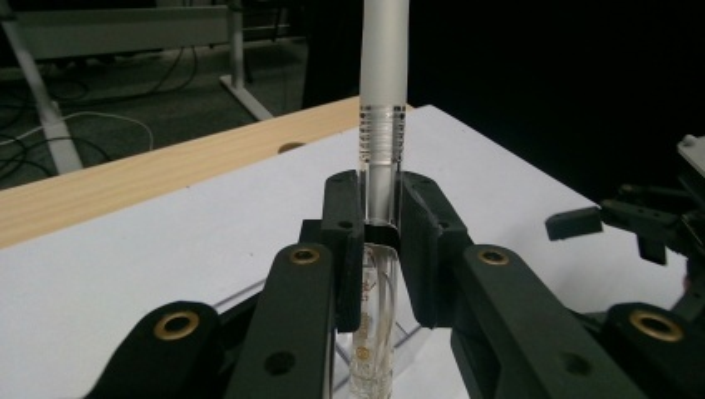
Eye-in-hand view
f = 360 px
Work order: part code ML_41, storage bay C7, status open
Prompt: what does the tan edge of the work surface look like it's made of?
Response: It looks like light-coloured wood or a wood-effect board.

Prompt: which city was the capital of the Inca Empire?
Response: Cusco was the capital of the Inca Empire.

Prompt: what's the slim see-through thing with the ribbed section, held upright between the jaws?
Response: It looks like a clear-barrelled pen.

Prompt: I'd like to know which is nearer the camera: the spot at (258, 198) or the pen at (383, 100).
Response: The pen at (383, 100) sits closer.

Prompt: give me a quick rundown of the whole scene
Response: A dark gripper is holding a slim transparent item upright over a table with a white covering. Another dark mechanical part is visible at the right edge. Behind the table there are furniture legs and loose cables on the floor, with a black area on the right.

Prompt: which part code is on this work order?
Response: ML_41

